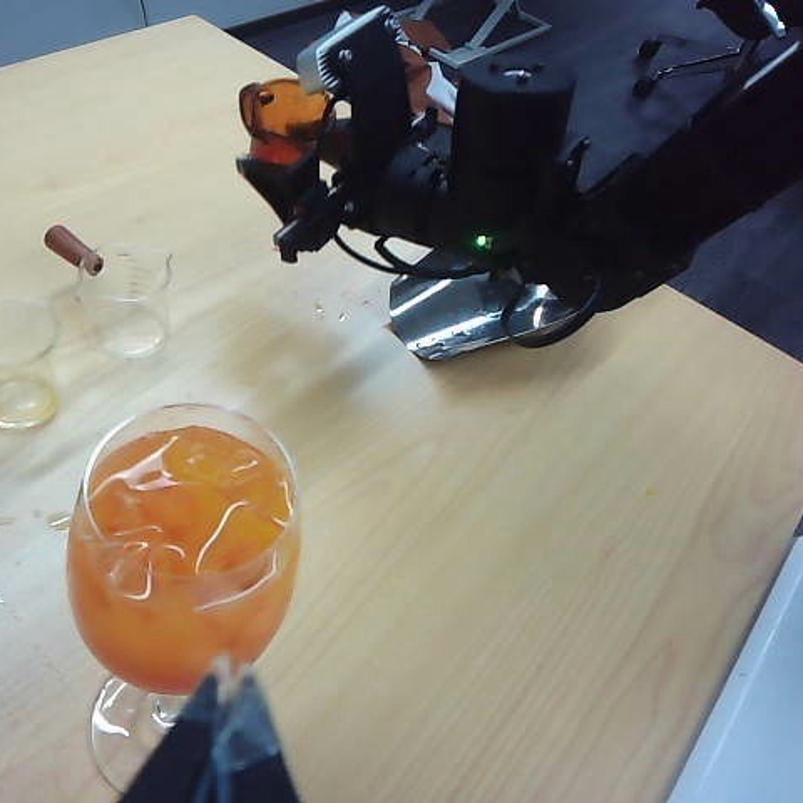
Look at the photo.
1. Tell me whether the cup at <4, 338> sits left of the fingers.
Yep.
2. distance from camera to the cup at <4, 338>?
~486 mm.
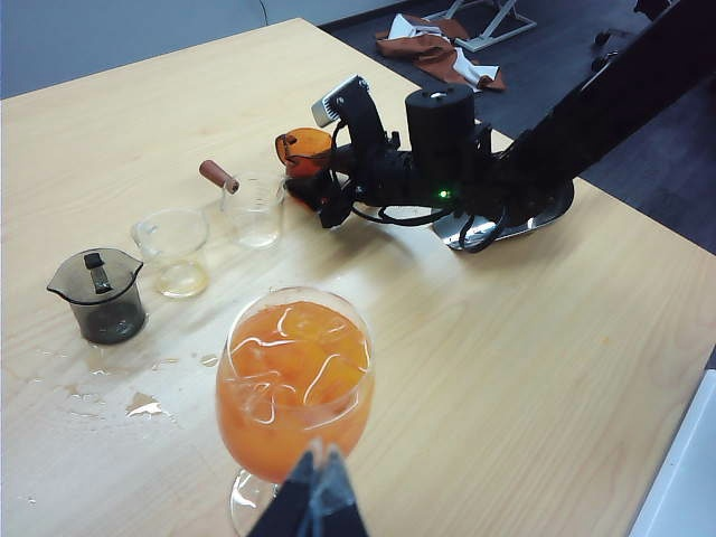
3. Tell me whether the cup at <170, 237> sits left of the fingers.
Yep.
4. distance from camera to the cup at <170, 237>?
~480 mm.
